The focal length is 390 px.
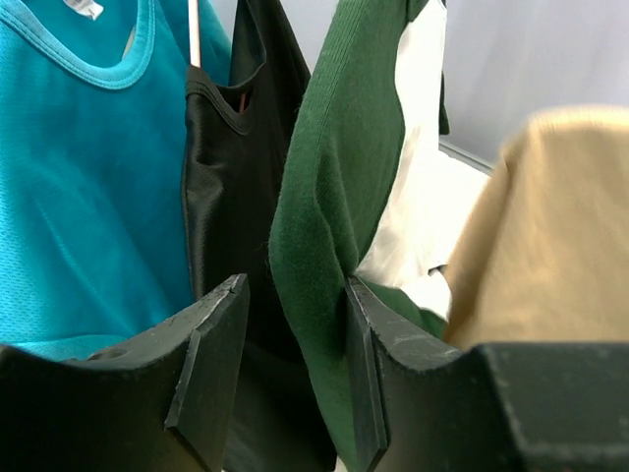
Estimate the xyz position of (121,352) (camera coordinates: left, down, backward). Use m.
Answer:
(0.037, 0.022, -0.076)

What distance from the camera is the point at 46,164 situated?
0.518ft

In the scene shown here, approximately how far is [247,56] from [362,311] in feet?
0.853

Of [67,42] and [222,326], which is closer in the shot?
[222,326]

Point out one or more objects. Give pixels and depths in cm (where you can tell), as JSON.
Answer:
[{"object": "t-shirt", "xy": [550, 237], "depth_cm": 24.6}, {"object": "dark green sleeve", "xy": [324, 226], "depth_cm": 12.7}, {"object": "black garment", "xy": [221, 177]}]

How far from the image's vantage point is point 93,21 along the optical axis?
0.740ft

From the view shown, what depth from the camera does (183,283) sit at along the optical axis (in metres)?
0.237

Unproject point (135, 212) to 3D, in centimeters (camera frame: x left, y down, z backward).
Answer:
(9.4, -1.5, -21.1)

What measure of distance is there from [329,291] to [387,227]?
0.314ft

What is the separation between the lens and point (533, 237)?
24.9cm

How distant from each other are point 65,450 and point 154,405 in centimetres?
1.9

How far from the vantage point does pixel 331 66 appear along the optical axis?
13.2 centimetres

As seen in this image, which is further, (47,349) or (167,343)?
(47,349)

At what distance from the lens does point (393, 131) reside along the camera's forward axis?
7.37 inches

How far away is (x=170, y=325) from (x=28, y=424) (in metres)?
0.052

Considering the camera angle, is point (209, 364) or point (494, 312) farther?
point (494, 312)

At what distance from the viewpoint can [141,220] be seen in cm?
21.4

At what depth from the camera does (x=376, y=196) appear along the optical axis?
0.587 feet
